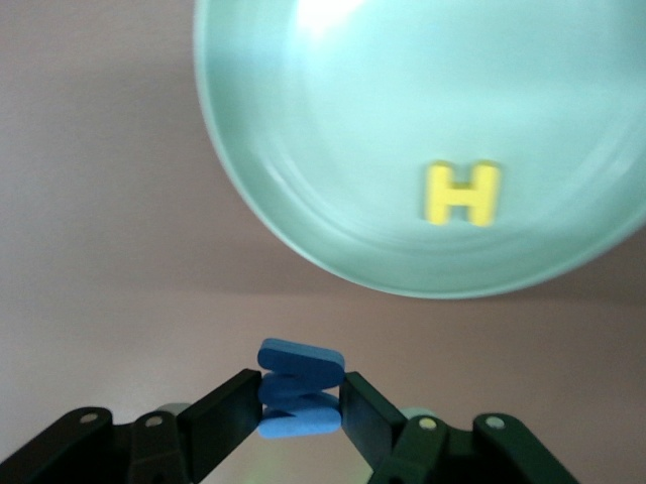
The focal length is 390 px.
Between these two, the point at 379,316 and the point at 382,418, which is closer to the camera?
the point at 382,418

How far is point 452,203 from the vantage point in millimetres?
189

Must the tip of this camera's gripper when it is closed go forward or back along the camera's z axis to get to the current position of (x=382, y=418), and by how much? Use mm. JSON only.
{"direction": "back", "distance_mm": 50}

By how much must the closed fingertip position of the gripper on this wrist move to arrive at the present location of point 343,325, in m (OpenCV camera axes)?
(0.022, -0.008, 0.103)

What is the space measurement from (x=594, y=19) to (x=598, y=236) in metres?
0.086

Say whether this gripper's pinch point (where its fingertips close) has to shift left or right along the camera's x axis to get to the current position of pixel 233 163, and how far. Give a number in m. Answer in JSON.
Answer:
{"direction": "left", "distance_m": 0.035}

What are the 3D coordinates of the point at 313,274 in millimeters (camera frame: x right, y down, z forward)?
(-8, 18, 251)

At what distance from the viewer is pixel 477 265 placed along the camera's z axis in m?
0.199

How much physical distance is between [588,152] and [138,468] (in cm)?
19.8

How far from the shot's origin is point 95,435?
10.1 centimetres

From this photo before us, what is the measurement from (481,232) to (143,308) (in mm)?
257

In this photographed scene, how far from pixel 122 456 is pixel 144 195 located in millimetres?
187

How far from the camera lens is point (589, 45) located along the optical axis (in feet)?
0.494

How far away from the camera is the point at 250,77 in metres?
0.183

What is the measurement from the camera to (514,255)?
0.191 metres

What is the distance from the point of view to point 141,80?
8.27 inches

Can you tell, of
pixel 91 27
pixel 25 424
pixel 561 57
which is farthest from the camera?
pixel 25 424

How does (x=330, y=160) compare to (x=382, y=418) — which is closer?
(x=382, y=418)

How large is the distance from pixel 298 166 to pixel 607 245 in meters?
0.146

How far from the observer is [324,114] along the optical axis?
0.191 metres

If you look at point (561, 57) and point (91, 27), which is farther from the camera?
point (91, 27)

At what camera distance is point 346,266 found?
0.693 feet

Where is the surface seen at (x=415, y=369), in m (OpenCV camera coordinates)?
(0.062, 0.086, 0.272)

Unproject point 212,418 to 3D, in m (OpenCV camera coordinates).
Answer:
(-0.034, 0.052, 0.117)

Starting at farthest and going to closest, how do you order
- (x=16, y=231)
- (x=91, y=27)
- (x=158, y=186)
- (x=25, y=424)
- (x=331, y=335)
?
(x=25, y=424) → (x=16, y=231) → (x=331, y=335) → (x=158, y=186) → (x=91, y=27)

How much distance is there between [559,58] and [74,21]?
0.766 feet

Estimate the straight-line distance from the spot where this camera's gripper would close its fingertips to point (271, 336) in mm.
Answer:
130
